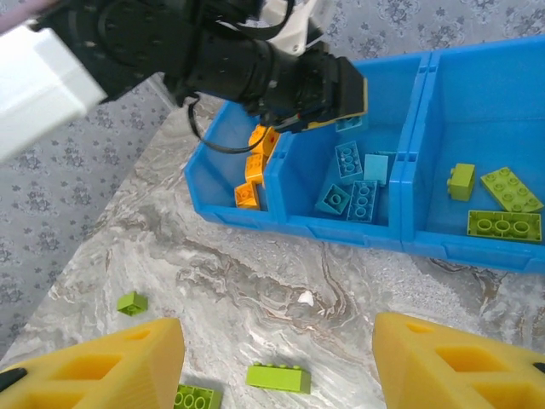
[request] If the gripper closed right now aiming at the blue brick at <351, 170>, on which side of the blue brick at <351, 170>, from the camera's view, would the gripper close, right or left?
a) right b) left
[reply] b
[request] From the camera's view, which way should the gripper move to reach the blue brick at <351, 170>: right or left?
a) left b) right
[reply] b
